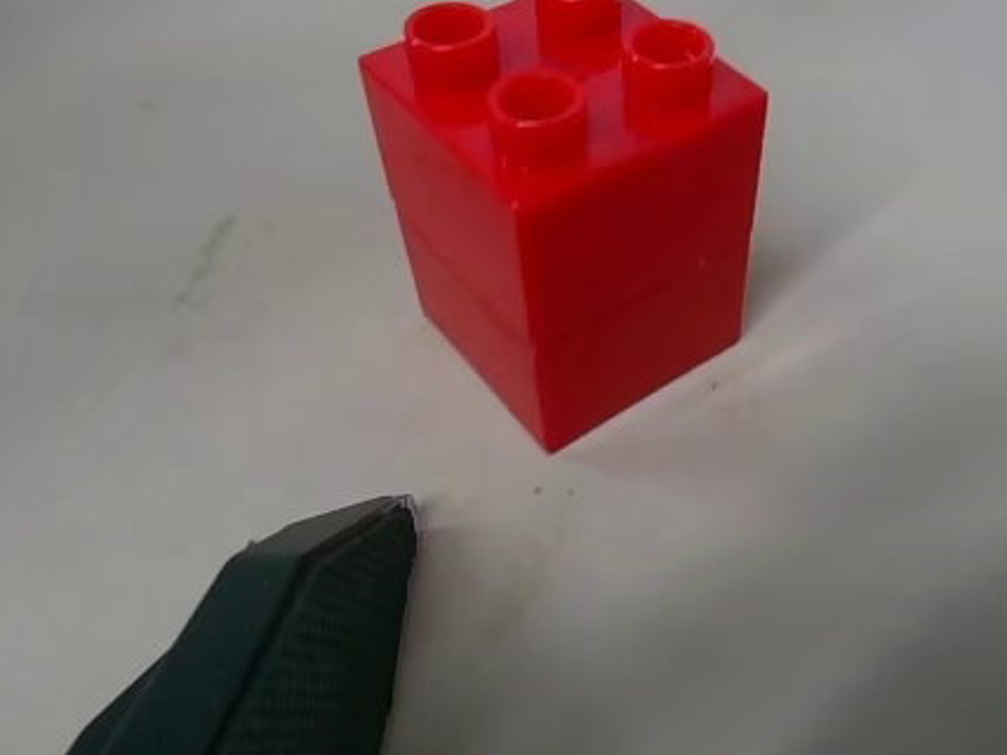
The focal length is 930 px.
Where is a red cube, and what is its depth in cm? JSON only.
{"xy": [568, 217], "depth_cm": 8.5}
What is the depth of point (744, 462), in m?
0.105
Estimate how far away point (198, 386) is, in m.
0.112
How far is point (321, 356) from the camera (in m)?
0.115
